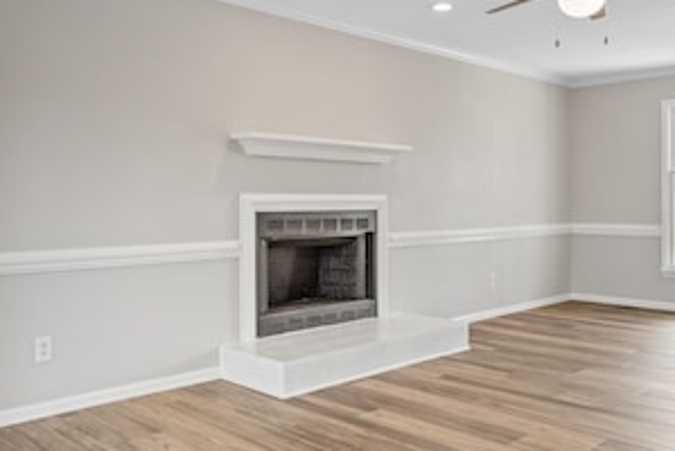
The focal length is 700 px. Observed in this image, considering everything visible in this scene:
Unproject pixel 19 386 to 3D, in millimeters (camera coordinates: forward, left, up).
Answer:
(3663, 1607, -809)

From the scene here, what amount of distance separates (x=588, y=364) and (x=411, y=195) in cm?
193

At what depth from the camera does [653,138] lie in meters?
6.96

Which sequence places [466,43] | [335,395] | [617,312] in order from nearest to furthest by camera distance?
[335,395] < [466,43] < [617,312]

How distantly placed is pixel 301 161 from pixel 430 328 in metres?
1.53

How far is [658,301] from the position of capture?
23.0ft

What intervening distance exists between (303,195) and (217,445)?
206 centimetres

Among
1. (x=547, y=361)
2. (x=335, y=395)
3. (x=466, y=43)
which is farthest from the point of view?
(x=466, y=43)

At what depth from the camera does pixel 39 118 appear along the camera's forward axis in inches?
144

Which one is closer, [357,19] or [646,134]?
[357,19]

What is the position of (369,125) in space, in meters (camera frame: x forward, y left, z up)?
(5.41, -0.25, 0.79)

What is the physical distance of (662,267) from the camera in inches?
274

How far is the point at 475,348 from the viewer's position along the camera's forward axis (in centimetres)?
528

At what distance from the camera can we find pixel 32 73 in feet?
11.9

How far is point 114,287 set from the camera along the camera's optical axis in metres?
3.99

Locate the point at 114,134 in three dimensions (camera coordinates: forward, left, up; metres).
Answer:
(3.95, 1.25, 0.52)

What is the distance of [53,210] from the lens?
374cm

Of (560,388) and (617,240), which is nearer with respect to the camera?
(560,388)

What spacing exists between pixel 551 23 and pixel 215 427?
12.1 feet

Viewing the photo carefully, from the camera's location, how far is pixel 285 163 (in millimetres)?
4836

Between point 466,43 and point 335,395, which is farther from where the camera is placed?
point 466,43

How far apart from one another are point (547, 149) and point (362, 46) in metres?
2.91

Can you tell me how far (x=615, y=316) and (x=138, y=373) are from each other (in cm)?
453
